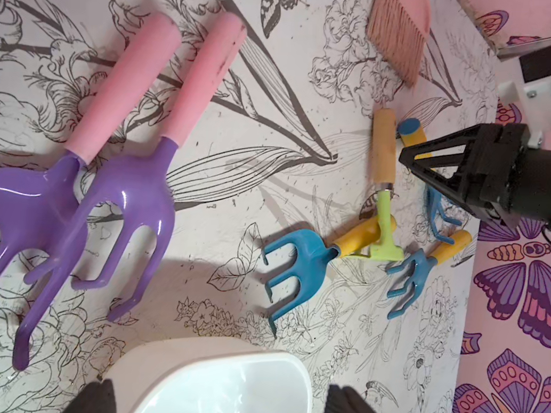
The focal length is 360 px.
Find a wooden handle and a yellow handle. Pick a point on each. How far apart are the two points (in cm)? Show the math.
Wooden handle: at (383, 133), depth ≈ 39.3 cm
Yellow handle: at (365, 233), depth ≈ 38.3 cm
Gap across the image ≈ 10.5 cm
Depth gap = 39.3 - 38.3 = 1.0 cm
Distance = √(gap across the image² + depth gap²) = √(10.5² + 1.0²) = 10.5 cm
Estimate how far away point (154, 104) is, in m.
0.250
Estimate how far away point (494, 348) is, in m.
0.643
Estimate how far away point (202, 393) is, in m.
0.291
